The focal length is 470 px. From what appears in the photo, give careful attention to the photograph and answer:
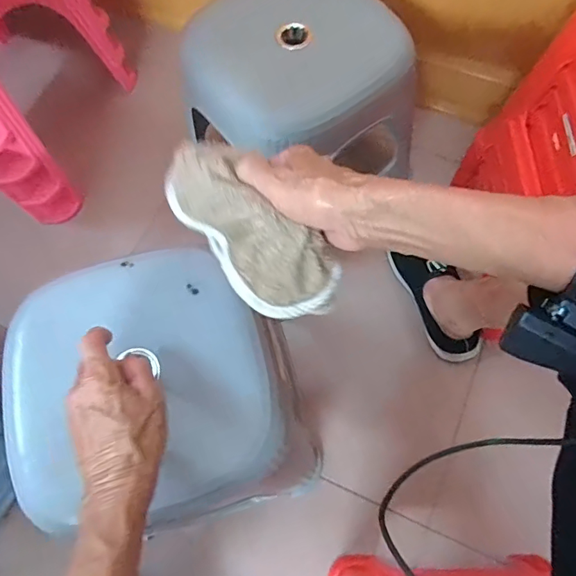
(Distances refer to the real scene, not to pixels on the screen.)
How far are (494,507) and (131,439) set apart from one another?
53.3 centimetres

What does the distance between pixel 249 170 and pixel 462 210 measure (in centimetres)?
15.4

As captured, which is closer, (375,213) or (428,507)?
(375,213)

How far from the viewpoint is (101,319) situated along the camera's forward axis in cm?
47.0

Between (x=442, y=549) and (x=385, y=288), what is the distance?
1.268 feet

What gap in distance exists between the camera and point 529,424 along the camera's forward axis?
635 millimetres

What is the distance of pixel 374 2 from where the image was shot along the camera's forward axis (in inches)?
23.70

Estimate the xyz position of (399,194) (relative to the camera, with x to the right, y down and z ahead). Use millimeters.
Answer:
(70, -58, 291)

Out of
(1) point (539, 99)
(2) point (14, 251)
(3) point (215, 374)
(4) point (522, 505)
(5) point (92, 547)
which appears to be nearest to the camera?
(5) point (92, 547)

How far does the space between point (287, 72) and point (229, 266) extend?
1.112ft

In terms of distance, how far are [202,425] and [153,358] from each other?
8.1 cm

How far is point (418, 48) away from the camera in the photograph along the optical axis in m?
0.785

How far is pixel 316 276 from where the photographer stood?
0.347 metres

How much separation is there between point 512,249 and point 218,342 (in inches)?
10.90

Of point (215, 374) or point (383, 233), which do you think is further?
point (215, 374)

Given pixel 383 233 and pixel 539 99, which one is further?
pixel 539 99

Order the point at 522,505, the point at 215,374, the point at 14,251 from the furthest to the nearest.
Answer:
the point at 14,251 → the point at 522,505 → the point at 215,374

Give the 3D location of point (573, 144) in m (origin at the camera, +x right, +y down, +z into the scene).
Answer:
(0.307, -0.154, 0.503)

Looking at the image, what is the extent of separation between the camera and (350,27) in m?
0.599

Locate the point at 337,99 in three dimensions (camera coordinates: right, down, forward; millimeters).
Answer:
(61, -235, 583)

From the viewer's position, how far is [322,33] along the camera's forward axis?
0.597 meters

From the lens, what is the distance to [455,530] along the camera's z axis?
0.638 metres

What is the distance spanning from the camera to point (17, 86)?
107.1 cm
